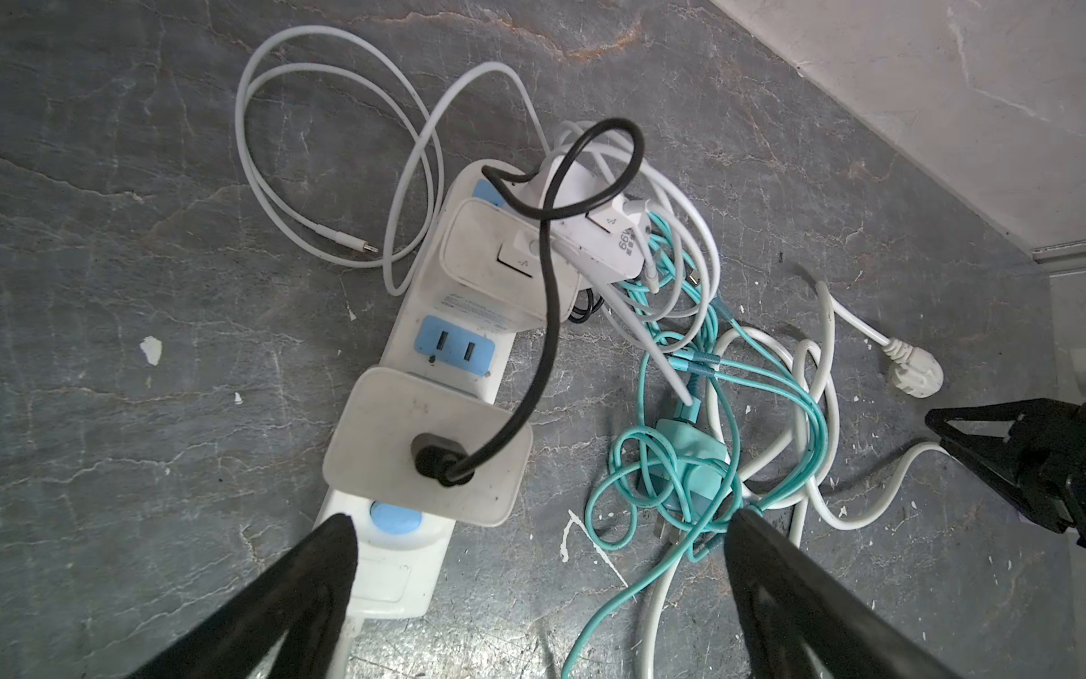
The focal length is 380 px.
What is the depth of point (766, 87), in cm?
32.5
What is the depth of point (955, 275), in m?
0.438
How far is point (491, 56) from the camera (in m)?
0.221
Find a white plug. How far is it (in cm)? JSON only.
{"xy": [918, 371], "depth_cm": 32.0}
